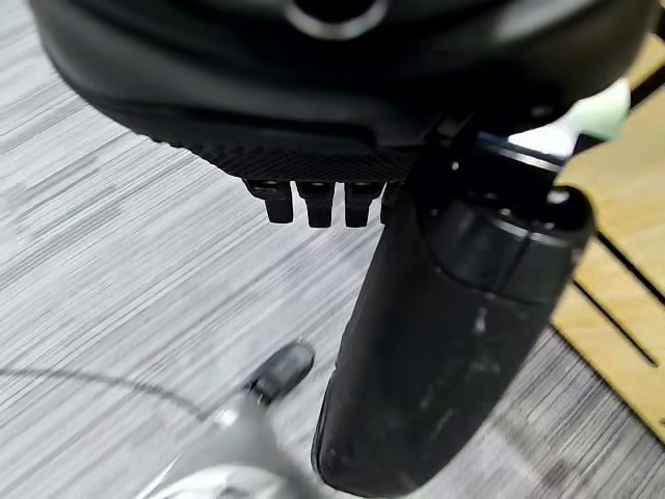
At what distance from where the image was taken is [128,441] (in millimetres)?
542

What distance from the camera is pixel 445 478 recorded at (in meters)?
0.561

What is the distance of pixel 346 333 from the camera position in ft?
0.263

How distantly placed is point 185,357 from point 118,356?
4.69 inches

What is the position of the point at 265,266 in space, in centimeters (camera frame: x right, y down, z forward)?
(-17.1, 0.6, 64.9)

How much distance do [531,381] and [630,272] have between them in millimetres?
328

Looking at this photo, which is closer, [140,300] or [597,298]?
[597,298]

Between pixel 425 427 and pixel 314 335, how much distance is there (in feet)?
1.848

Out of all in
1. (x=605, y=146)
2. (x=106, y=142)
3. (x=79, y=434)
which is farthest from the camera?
(x=106, y=142)

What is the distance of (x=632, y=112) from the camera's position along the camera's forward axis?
26.0 cm

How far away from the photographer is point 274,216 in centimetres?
16.8

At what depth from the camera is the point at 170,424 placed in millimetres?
554

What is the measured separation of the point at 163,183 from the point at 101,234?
6.31 inches

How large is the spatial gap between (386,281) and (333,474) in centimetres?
5.8

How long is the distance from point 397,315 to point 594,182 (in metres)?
0.372

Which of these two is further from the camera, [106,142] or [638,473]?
[106,142]

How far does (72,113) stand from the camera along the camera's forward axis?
2.386 ft

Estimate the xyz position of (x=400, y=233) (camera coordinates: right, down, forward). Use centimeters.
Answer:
(1.0, -0.6, 6.2)

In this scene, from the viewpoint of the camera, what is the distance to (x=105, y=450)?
53.6cm

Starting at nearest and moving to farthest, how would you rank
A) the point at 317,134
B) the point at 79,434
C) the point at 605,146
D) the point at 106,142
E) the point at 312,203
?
the point at 317,134, the point at 312,203, the point at 605,146, the point at 79,434, the point at 106,142

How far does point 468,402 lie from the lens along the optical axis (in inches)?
2.49

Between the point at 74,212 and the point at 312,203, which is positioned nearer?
the point at 312,203

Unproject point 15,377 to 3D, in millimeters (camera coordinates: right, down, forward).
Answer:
(-600, 204, 557)
